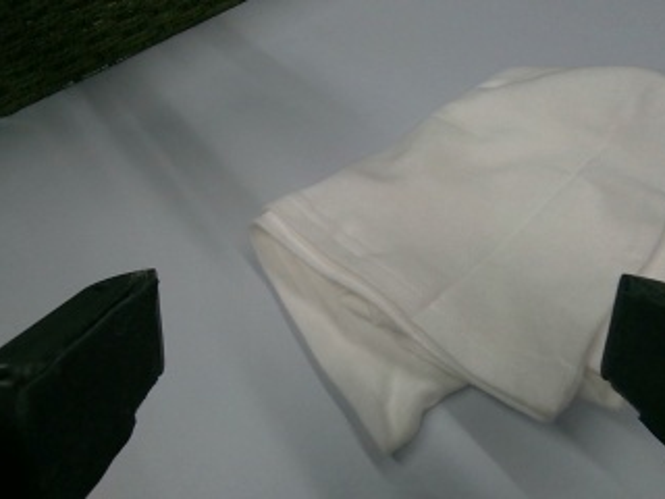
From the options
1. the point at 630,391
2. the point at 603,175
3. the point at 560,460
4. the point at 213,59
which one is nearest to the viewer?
the point at 630,391

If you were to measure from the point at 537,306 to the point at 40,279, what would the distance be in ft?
0.809

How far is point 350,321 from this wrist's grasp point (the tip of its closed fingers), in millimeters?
89

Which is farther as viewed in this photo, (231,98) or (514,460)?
(231,98)

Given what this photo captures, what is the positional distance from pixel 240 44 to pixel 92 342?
0.343 metres

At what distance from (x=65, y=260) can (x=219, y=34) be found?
0.225 metres

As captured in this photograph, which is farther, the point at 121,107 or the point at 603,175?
the point at 121,107

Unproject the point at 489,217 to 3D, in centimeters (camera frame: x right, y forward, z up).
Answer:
(6.9, 19.8, 1.4)

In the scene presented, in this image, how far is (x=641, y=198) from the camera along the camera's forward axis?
17.9 cm

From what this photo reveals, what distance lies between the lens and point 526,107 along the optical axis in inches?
8.96

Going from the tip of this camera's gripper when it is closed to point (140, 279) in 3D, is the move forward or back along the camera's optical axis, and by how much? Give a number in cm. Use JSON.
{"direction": "back", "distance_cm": 3.5}

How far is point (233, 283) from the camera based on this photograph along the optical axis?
0.741 ft

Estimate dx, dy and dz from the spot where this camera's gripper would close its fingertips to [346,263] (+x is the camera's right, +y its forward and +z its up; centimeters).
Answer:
(-0.4, 7.8, 0.3)

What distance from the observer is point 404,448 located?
0.565ft

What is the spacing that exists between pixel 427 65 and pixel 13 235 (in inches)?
11.15

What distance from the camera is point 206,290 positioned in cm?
22.6

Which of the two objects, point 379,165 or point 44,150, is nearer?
point 379,165

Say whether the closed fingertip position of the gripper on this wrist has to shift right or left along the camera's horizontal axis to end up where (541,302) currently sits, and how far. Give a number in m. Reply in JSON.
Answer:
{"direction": "right", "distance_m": 0.069}

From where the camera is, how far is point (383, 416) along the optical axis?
171 millimetres

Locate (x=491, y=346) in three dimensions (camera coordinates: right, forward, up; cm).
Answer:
(5.8, 16.4, -3.5)

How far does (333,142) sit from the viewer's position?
0.276 metres

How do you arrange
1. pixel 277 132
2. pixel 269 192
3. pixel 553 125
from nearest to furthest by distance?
pixel 553 125 < pixel 269 192 < pixel 277 132

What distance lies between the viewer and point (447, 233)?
196mm

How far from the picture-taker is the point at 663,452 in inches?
6.31

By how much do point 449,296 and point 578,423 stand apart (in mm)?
67

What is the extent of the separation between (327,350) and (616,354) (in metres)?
0.126

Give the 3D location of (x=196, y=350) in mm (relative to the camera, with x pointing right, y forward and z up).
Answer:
(-63, 208, -46)
